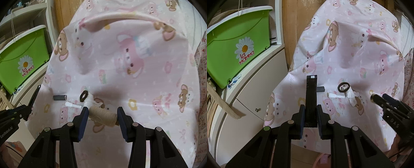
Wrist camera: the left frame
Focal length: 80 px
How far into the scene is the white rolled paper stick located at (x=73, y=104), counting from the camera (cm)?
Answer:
21.0 centimeters
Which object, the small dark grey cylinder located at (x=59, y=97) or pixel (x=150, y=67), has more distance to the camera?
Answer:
the small dark grey cylinder located at (x=59, y=97)
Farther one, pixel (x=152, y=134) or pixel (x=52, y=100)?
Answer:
pixel (x=52, y=100)
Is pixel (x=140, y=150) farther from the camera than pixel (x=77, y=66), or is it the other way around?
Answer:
pixel (x=77, y=66)
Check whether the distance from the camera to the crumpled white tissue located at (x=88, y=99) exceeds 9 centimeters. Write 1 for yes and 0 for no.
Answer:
1
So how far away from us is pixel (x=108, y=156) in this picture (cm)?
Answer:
11.2 centimeters
